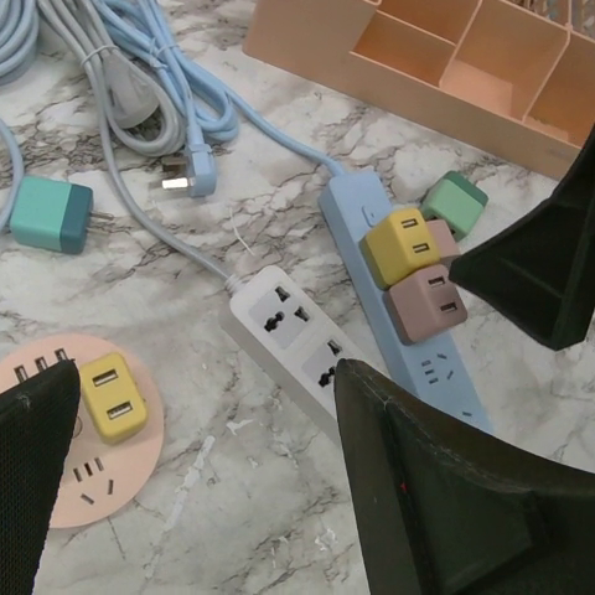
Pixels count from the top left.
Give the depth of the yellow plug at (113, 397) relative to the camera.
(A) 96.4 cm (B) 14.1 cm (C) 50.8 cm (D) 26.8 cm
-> D
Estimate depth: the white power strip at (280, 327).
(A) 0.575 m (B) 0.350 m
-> B
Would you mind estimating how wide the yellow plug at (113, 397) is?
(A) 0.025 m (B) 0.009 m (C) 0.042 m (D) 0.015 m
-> A
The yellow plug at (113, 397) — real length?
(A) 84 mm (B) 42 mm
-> B
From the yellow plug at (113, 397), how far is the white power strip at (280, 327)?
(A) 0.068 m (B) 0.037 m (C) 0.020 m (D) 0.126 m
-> D
